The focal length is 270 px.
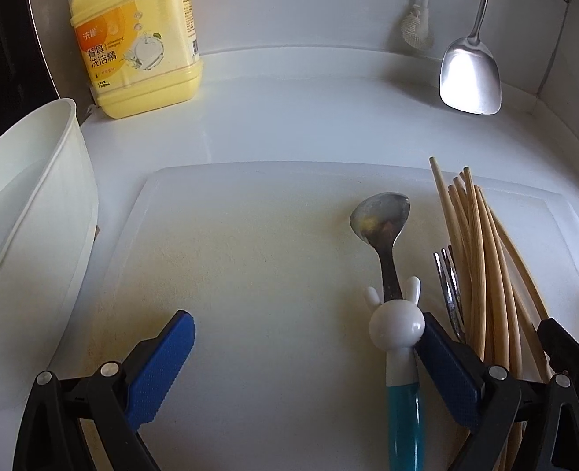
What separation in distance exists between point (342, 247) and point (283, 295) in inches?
1.57

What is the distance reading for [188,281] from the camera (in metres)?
0.13

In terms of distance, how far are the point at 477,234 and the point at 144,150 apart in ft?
0.87

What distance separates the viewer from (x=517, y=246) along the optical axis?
0.13m

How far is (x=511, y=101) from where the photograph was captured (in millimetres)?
290

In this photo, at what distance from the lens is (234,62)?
28.8 centimetres

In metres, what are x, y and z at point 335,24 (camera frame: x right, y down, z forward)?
(0.052, -0.262, 0.255)

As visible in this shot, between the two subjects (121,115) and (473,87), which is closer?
(473,87)

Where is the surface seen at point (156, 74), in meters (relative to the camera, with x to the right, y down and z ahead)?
(-0.146, -0.172, 0.227)

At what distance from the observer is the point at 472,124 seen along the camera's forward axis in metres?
0.24

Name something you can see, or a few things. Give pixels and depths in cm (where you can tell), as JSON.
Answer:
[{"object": "white cutting board", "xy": [237, 260], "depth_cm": 13.6}, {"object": "brush", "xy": [416, 22], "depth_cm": 22.6}, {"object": "spoon", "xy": [394, 296]}, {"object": "yellow detergent bottle", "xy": [136, 27]}, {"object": "white tub", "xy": [16, 243]}, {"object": "steel spatula", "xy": [470, 75], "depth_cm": 21.7}]

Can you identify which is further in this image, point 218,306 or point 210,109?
point 210,109

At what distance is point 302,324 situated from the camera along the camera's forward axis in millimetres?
116

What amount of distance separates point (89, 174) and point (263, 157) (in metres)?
0.13

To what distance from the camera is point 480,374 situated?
0.06m

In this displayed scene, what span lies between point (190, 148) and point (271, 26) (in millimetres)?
198

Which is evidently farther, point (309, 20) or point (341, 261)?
point (309, 20)

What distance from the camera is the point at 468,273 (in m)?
0.10
